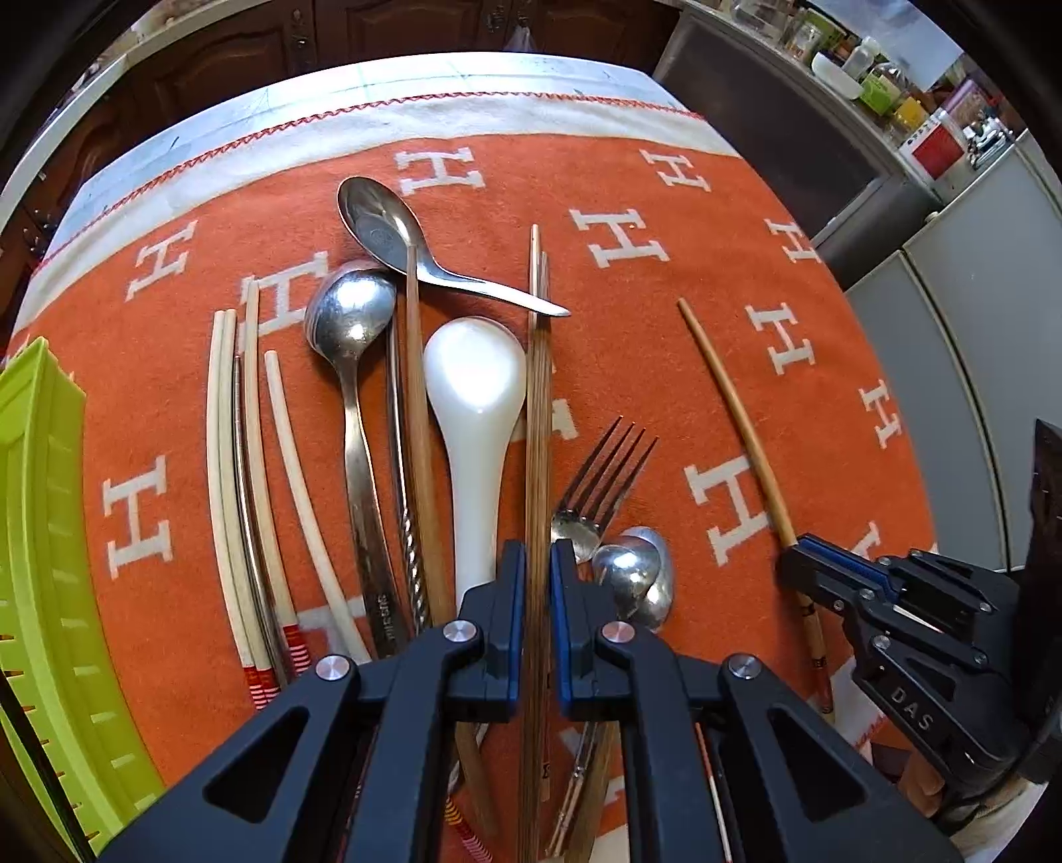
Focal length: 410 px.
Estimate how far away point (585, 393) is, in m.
0.17
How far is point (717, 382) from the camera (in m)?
0.18
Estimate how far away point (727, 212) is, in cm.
23.1
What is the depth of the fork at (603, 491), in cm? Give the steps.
Real size ~ 2.1 cm
Edge pixels: (575, 475), (622, 502)
Apparent size = sqrt((622 - 575)**2 + (502 - 475)**2) = 54 px
Depth = focal length * real size / apparent size = 410 * 2.1 / 54 = 15.9 cm
